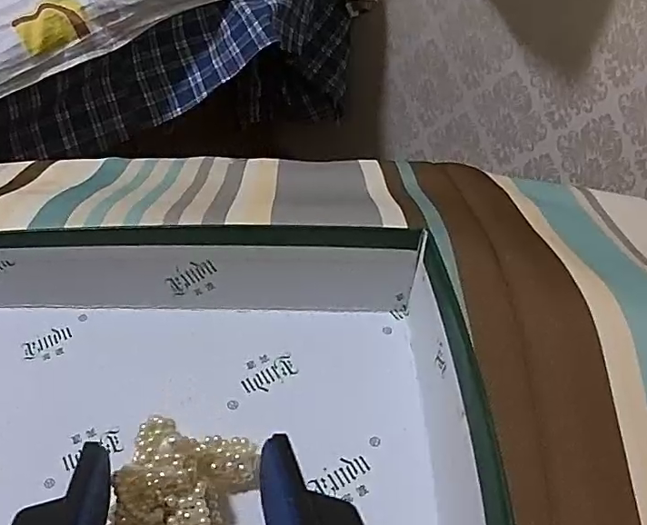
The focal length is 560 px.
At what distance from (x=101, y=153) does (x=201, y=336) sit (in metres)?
0.528

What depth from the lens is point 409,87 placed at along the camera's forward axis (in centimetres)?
83.9

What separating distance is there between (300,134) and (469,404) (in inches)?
38.27

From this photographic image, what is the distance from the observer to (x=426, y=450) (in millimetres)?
157

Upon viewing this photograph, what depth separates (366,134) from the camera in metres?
0.954

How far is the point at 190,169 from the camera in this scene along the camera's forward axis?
0.983 ft

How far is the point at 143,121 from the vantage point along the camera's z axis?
0.648 meters

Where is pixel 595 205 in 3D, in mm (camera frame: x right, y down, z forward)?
(169, -37, 312)

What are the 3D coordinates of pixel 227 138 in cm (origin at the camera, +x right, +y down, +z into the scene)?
(-14.2, -19.3, 84.2)

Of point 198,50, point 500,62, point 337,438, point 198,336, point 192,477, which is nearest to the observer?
point 192,477

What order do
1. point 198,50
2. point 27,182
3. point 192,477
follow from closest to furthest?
point 192,477
point 27,182
point 198,50

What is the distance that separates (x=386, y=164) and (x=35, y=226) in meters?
0.190

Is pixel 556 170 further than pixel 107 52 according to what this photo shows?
Yes

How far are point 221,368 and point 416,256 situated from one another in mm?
74

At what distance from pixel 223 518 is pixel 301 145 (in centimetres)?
99.0

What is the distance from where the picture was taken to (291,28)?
0.679 meters

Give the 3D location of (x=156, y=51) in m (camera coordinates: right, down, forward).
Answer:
(-0.188, -0.260, 0.620)

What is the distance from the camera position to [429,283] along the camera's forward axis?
174 mm

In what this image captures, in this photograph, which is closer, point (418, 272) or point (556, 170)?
point (418, 272)

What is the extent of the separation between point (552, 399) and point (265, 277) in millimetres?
106

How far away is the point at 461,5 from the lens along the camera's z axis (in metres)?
0.698

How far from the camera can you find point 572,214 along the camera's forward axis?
289 millimetres

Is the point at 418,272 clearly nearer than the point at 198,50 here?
Yes
